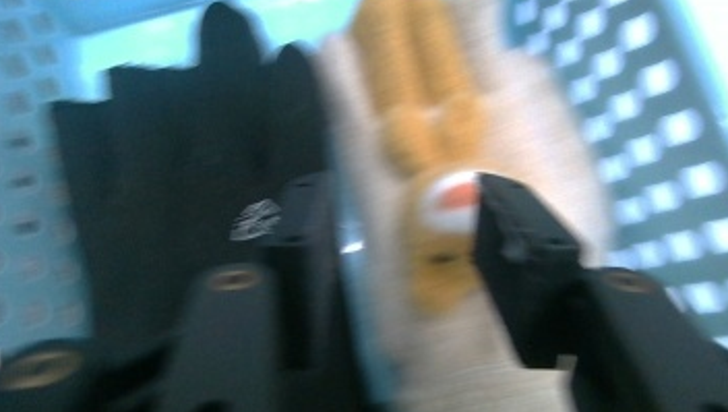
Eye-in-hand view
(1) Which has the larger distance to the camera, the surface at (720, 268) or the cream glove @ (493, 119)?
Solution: The cream glove @ (493, 119) is further.
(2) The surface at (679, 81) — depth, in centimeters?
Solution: I'd estimate 11.7 cm.
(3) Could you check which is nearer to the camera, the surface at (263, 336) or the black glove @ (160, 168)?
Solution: Should be the surface at (263, 336).
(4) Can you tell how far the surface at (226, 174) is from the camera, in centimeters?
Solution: It's roughly 15.2 cm from the lens.
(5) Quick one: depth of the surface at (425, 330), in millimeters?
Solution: 137 mm or so.
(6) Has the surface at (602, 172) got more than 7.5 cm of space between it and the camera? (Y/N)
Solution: Y.
